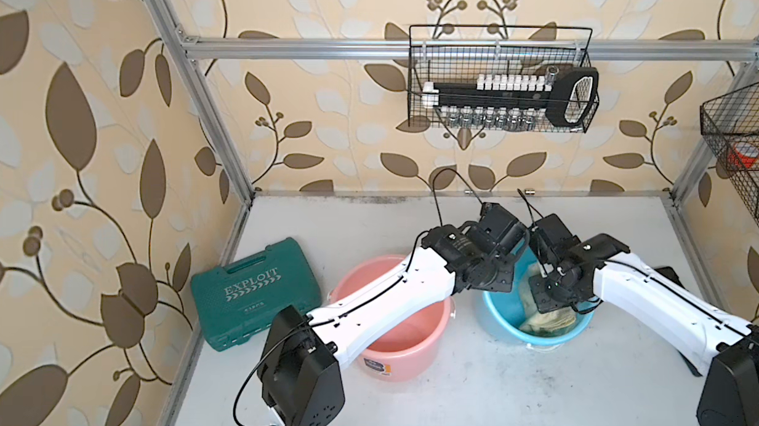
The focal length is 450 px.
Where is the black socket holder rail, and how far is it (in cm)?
(518, 101), 87.1 cm
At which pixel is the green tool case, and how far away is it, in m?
(236, 301), 0.962 m
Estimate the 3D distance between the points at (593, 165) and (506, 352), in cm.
56.7
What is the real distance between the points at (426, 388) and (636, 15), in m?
0.85
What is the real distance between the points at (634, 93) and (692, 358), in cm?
72.4
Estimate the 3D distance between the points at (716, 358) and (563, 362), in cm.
48.9
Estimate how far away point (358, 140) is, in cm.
113.0
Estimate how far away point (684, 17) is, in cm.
90.5
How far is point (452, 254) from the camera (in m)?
0.57
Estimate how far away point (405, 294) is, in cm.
52.7
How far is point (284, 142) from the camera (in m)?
1.13
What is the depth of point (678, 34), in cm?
92.2
